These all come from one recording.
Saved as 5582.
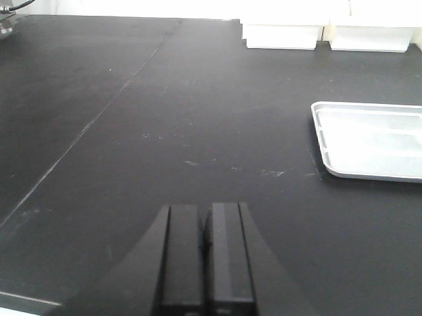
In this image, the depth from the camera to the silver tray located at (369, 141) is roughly 380 mm.
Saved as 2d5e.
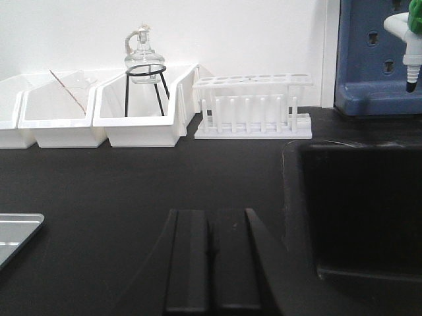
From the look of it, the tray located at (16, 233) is 416 mm from the camera.
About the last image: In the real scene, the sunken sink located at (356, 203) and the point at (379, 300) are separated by 164 mm, point to point.
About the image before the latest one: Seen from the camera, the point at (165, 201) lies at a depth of 319 mm.
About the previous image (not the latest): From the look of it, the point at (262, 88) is 516 mm from the camera.
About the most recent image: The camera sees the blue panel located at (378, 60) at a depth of 620 mm.
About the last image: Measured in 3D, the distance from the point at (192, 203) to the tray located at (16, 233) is 224 mm.
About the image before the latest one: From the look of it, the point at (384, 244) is 271 mm from the camera.
